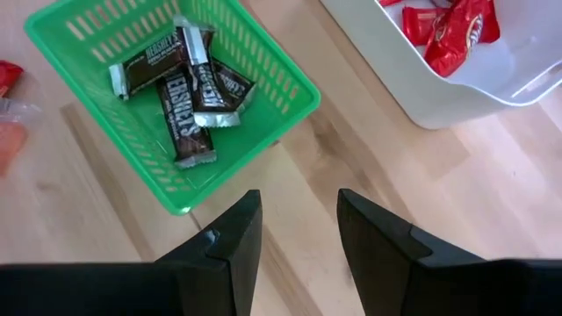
- the white bin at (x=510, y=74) sideways distance from gripper (centimeters): 18.4 to the right
- claw alignment to the red candy at (x=457, y=31) (centimeters): 13.1 to the right, then 7.0 up
- Image-frame vertical shift to point the jaws at the white bin: up
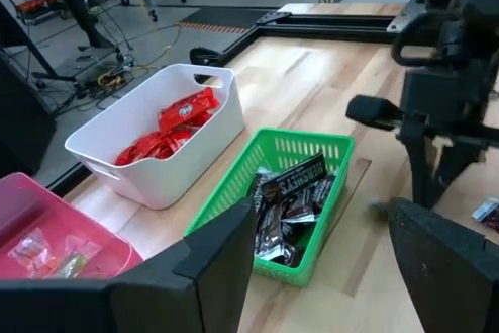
- the green basket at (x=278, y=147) sideways distance from gripper (centimeters): 2.9 to the left
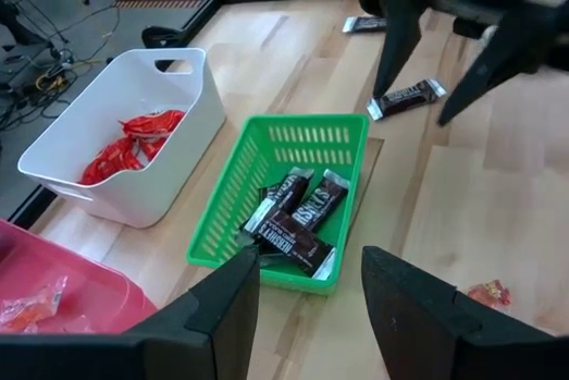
- the white bin at (x=132, y=90) sideways distance from gripper (centimeters): 19.9 to the left
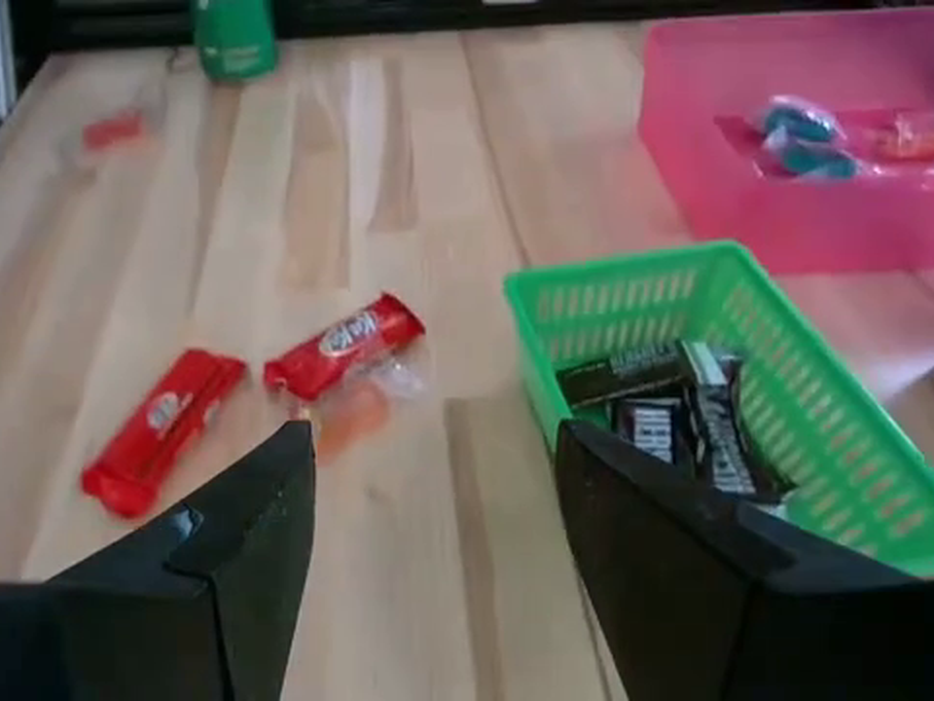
- the green basket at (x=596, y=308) sideways distance from gripper (centimeters): 8.3 to the right
